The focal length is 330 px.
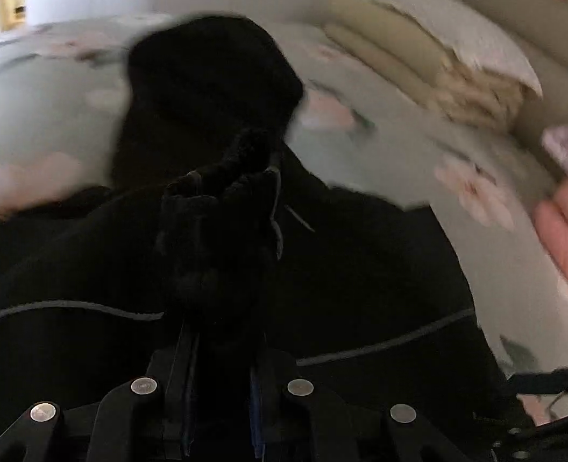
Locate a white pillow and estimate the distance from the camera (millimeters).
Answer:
(467, 31), 657 millimeters

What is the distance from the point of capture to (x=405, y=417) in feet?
0.219

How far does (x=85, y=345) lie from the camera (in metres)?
0.151

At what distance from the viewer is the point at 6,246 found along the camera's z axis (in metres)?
0.205

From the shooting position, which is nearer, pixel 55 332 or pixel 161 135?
pixel 55 332

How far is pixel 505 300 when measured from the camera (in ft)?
1.270

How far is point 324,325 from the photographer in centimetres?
25.9

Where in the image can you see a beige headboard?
(566, 23)

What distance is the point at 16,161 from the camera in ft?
0.998

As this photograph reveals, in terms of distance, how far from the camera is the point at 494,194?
584 mm

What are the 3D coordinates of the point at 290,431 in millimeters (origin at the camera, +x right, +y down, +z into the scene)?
(3, 46, 67)

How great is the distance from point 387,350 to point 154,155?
286 millimetres

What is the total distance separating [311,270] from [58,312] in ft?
0.674

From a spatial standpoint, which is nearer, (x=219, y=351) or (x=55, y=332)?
(x=219, y=351)

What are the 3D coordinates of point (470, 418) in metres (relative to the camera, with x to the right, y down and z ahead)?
(0.173, 0.159, 0.225)

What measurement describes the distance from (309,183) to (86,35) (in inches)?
31.09

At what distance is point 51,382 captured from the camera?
0.134 meters

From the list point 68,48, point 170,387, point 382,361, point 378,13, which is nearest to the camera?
point 170,387

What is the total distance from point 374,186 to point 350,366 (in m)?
0.284

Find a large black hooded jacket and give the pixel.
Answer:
(18, 277)
